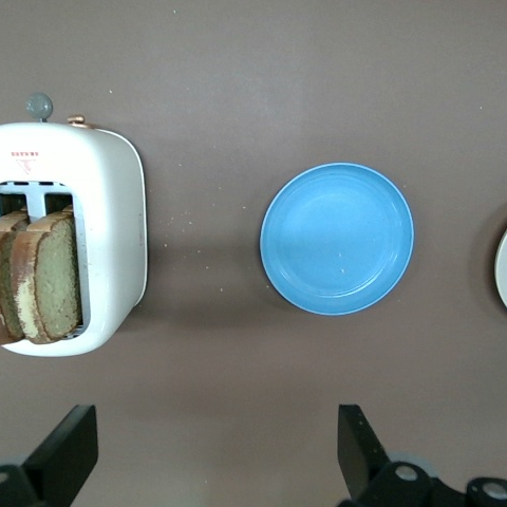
Of the toaster and the blue plate, which one is farther from the camera? Answer in a sentence.
Of the blue plate and the toaster, the one with the larger depth is the blue plate.
Does the blue plate measure less than 30 cm from side to side? (yes/no)
Yes
